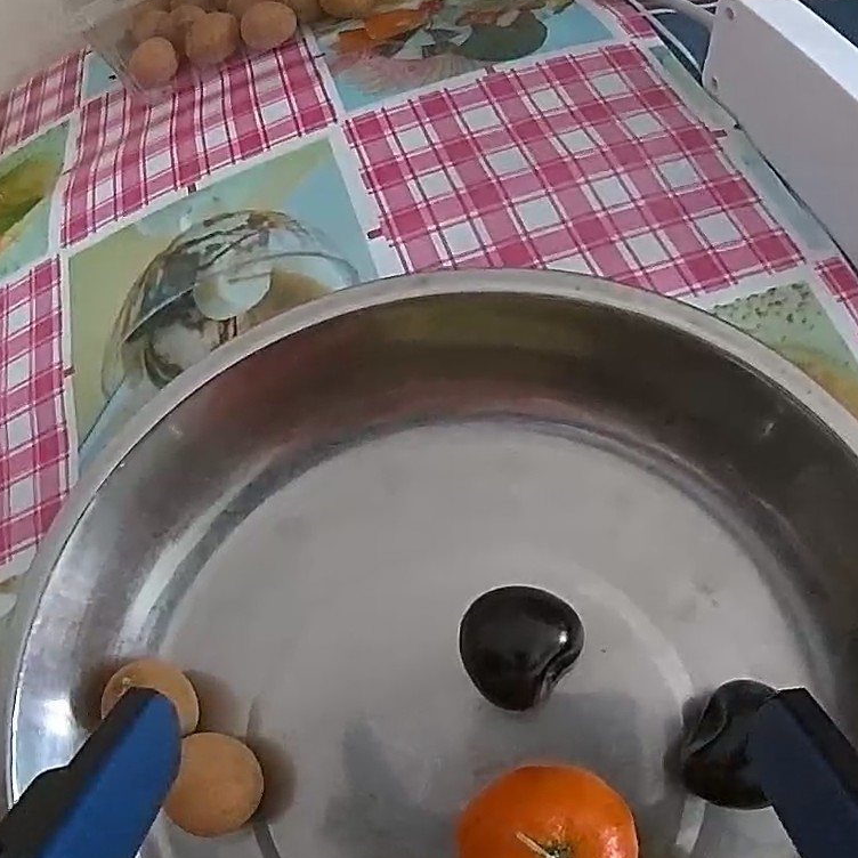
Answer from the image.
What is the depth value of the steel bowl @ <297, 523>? 185 millimetres
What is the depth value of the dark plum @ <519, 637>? 149 millimetres
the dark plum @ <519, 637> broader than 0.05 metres no
